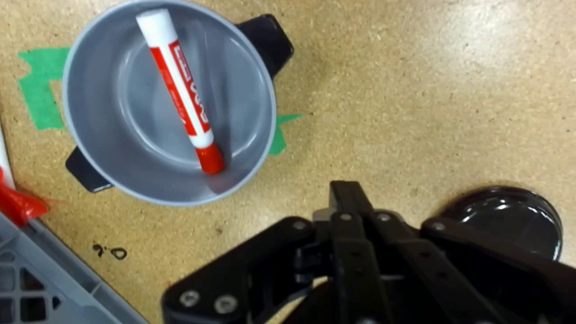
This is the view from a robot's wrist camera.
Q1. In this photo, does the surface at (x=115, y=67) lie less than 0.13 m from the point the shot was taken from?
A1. No.

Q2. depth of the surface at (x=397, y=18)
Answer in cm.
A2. 23.5 cm.

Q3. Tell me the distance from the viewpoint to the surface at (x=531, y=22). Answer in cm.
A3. 23.6 cm.

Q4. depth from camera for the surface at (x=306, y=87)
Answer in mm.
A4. 252 mm.

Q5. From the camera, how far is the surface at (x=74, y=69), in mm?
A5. 199 mm.

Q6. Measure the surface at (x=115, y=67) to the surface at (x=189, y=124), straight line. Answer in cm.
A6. 6.7 cm.

